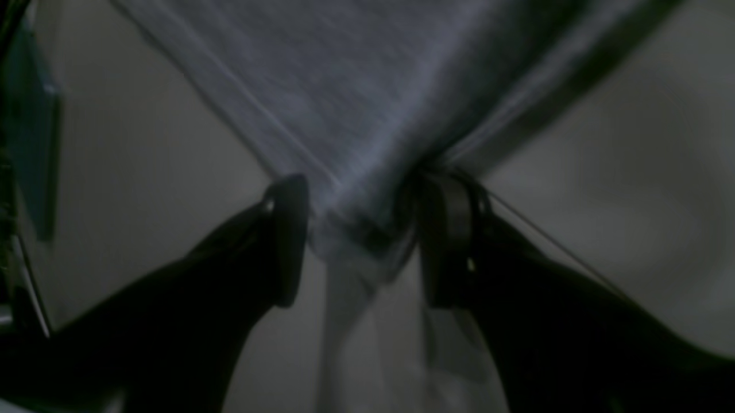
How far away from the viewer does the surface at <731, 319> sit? ~7.1 cm
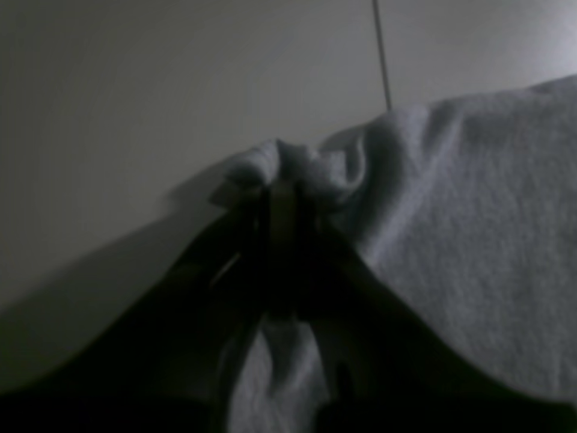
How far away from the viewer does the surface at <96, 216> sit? ~10.7 cm
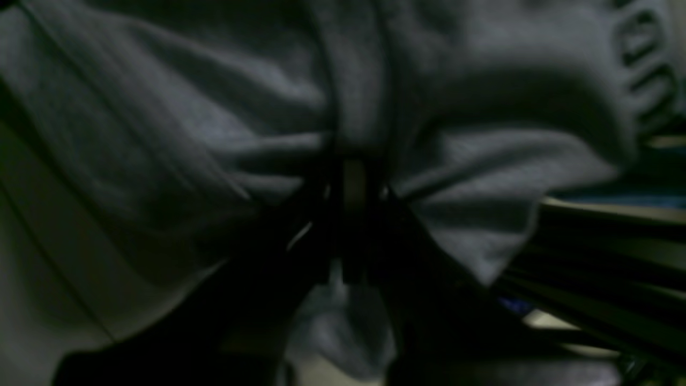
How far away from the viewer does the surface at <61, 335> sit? ~10.1 cm
